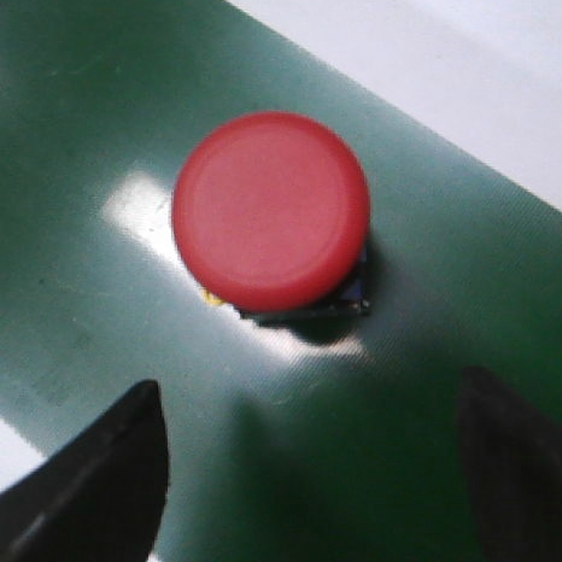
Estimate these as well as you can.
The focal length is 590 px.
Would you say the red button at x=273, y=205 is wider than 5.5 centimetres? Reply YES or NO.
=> NO
